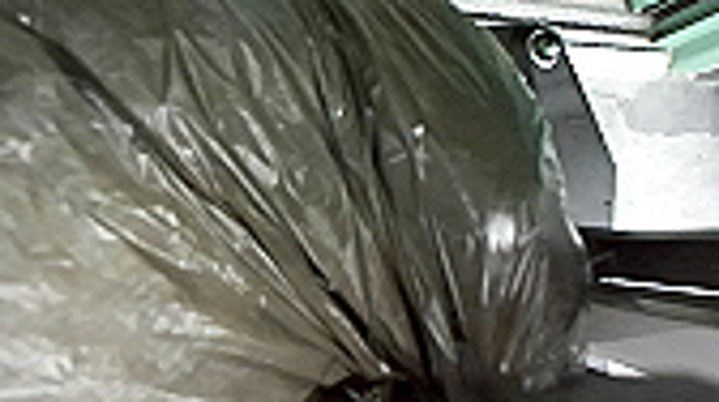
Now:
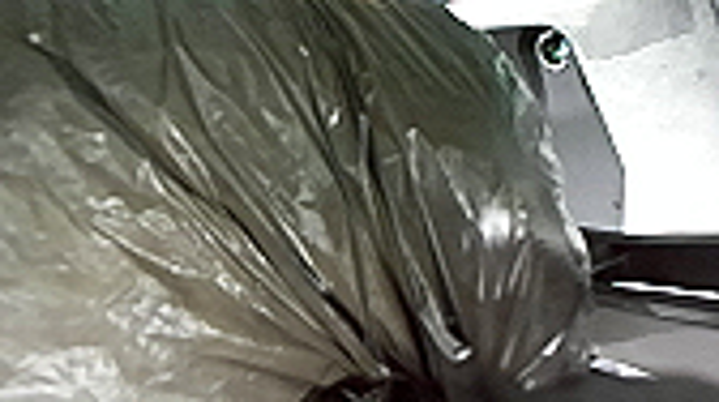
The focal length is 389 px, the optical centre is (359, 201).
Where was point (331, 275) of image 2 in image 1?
[335, 273]
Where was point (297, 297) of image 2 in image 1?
[297, 293]
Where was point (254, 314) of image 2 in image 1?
[257, 310]
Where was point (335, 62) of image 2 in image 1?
[340, 52]
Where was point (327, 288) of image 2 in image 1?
[331, 286]
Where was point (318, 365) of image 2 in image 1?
[320, 364]
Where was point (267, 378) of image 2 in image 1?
[271, 377]
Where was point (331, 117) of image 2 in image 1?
[336, 111]
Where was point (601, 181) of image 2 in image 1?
[597, 180]
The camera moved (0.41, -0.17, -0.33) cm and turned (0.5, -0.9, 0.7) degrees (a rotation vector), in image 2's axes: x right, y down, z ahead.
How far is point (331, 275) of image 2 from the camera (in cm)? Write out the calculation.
Match in image 1: (335, 273)
Lens distortion: small
Corrected for the turn = (335, 273) rotated by (-0.5, 0.9, -0.7) degrees = (342, 277)
Parallax in x = 342 - 331 = 11 px
Pixels from centre = 342 - 359 = -17 px
Depth = (focal length × move right - pixels from centre × move ahead) / parallax = (389 × 0.41 - (-17) × (-0.33)) / 11 = (159.49 - 5.61) / 11 = 153.88 / 11 = 14.0 cm
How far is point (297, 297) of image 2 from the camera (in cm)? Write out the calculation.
Match in image 1: (297, 293)
Lens distortion: small
Corrected for the turn = (297, 293) rotated by (-0.5, 0.9, -0.7) degrees = (304, 297)
Parallax in x = 304 - 297 = 7 px, too small to triangulate
Depth ≈ 13.3 cm
